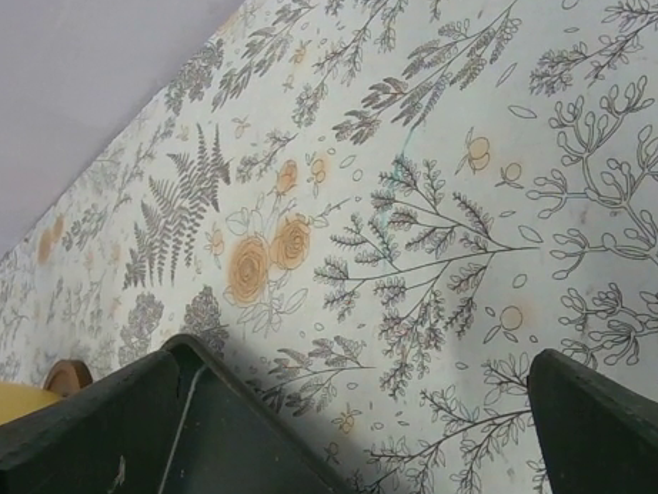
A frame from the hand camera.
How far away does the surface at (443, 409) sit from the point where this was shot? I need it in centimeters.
Approx. 23.3 centimeters.
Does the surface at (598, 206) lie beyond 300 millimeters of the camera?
No.
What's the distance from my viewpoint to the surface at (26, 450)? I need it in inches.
Approx. 3.4 inches.
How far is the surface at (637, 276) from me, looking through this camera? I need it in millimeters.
Approx. 187 millimeters.
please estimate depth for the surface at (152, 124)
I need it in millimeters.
Approx. 492 millimeters.
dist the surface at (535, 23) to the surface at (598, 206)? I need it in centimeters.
Approx. 7.8 centimeters.
